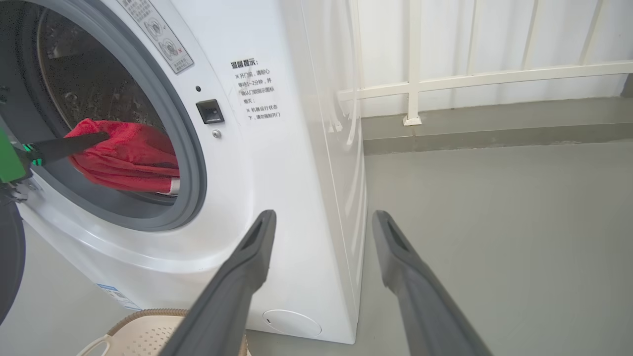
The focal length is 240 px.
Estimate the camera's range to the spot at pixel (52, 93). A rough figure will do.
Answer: approximately 333 millimeters
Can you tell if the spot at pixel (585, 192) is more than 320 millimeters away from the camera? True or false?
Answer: true
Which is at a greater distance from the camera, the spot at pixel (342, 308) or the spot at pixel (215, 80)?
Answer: the spot at pixel (342, 308)
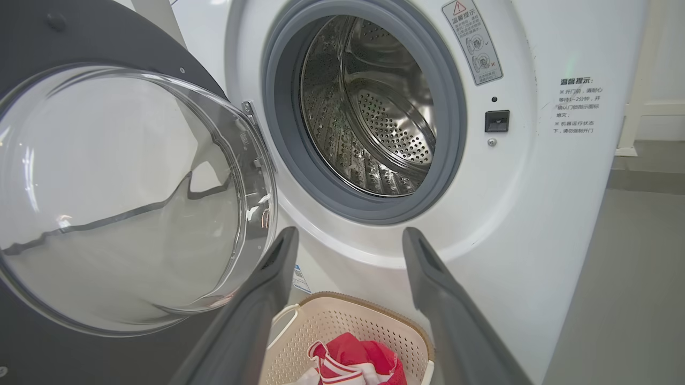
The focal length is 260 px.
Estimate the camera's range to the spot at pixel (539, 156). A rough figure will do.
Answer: approximately 232 millimeters
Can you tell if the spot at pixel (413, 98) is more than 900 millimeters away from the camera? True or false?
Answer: false
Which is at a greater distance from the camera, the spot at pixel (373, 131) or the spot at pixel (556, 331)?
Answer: the spot at pixel (373, 131)
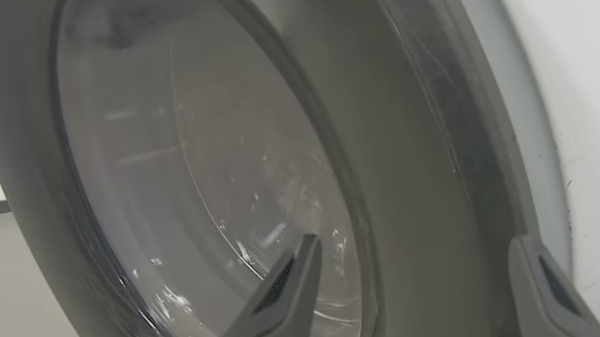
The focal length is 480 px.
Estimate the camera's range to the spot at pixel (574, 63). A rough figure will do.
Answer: approximately 133 millimeters
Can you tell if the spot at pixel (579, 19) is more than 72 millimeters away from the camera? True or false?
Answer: true
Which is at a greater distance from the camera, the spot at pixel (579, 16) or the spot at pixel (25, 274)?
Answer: the spot at pixel (25, 274)
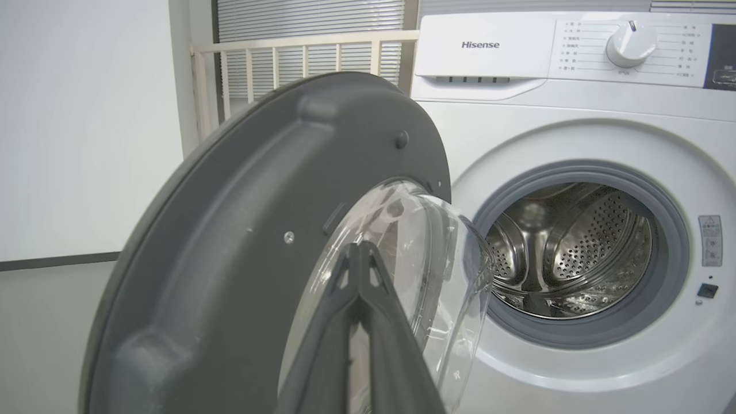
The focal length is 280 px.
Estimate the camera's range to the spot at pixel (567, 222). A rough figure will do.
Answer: approximately 672 millimeters
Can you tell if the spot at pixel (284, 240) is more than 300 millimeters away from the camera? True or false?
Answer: false
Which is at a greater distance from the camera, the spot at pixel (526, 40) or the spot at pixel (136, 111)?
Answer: the spot at pixel (136, 111)
